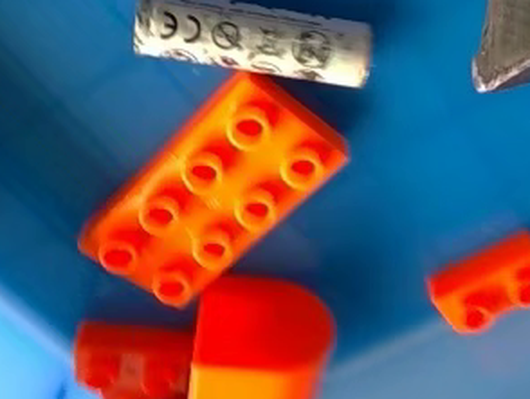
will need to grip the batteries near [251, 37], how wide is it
1.4 centimeters
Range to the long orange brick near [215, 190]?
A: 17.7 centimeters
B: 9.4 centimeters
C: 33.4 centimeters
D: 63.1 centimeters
A
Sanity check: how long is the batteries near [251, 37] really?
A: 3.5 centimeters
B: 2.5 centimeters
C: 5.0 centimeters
C
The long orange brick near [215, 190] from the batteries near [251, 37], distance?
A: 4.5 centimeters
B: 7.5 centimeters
A
